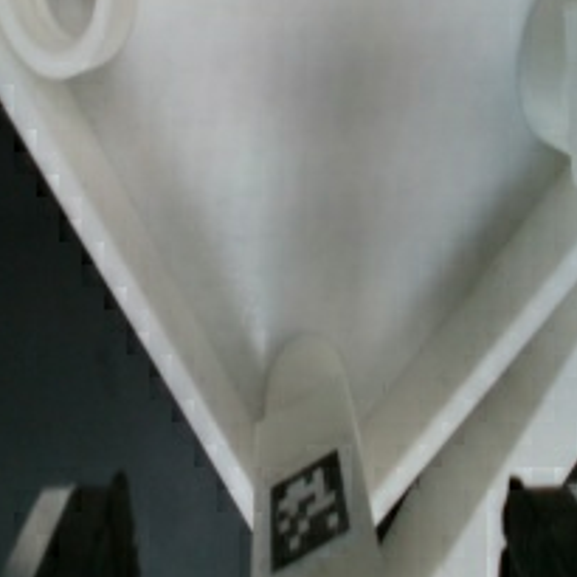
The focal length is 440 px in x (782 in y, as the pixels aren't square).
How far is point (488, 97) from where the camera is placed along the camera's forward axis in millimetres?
155

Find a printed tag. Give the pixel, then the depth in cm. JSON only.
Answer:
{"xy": [313, 499], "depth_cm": 11.6}

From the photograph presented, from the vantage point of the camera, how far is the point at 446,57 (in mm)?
152

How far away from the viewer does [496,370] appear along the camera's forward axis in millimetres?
146

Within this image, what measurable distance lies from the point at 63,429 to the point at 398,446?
128 millimetres

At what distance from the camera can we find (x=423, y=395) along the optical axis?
0.159 metres

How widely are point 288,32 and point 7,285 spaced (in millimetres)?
115

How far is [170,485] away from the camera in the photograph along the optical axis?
182 millimetres

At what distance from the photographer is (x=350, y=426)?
0.420ft

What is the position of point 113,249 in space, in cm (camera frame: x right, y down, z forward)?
(-5.2, -0.7, 13.3)

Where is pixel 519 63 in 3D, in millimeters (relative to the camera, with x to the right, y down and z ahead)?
(79, -44, 153)

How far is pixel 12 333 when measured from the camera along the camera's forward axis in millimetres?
167

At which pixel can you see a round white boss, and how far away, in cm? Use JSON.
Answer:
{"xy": [97, 35], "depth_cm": 12.2}

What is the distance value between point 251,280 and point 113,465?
0.072 meters

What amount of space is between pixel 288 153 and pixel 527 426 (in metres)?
0.098

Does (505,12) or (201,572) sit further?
(201,572)

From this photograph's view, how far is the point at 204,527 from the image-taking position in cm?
18.7

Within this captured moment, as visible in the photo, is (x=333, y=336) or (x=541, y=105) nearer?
(x=541, y=105)

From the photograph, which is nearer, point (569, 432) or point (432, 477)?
point (569, 432)
